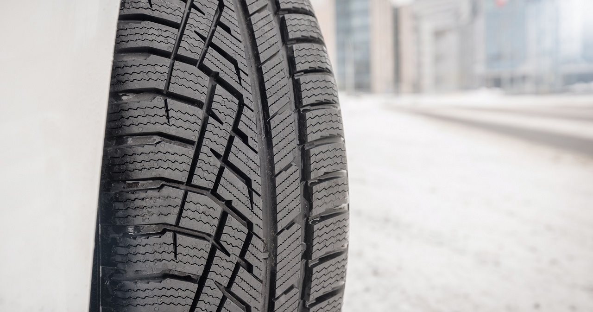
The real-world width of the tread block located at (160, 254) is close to 29 mm.
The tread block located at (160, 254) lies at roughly 554 mm from the camera.
